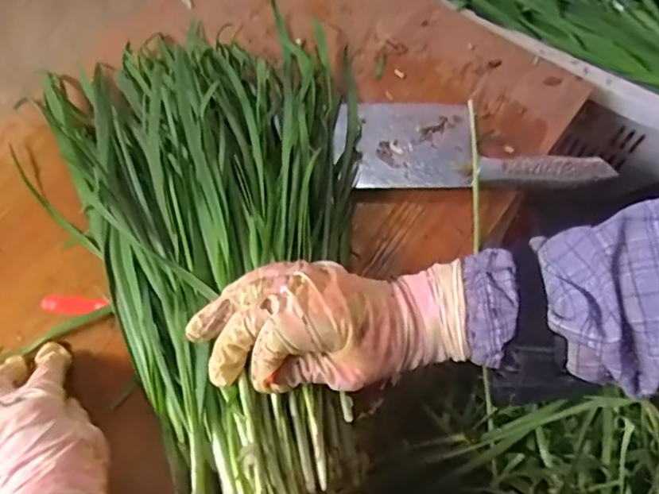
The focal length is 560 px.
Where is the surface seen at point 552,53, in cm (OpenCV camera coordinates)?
(22.0, -19.1, 55.0)

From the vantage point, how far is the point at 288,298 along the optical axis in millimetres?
340

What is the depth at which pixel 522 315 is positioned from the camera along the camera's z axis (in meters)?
0.34

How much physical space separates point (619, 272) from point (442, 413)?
0.22 m

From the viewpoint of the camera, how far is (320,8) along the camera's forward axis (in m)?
0.58

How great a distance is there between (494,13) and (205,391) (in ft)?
1.55

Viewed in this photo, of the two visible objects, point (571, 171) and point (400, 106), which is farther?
point (400, 106)

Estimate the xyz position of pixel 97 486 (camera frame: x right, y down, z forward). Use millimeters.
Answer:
(-137, 141, 329)

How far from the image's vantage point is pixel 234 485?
334 mm

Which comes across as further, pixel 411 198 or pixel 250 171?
pixel 411 198

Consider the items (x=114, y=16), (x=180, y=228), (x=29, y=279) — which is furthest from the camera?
(x=114, y=16)

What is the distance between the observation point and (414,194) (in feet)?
1.57

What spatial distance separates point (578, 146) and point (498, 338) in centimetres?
39.7

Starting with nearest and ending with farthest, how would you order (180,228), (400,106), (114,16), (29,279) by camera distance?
(180,228)
(29,279)
(400,106)
(114,16)

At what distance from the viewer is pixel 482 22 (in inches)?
21.98

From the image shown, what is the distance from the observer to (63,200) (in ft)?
1.57

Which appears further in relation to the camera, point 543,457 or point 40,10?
point 40,10

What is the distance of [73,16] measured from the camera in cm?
102.5

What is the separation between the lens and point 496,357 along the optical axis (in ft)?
1.15

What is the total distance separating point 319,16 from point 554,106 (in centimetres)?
25.0

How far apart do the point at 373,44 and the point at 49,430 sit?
44.0 centimetres

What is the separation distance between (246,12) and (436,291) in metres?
0.38

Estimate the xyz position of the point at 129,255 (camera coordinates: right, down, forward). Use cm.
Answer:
(-14.6, 0.6, 40.8)
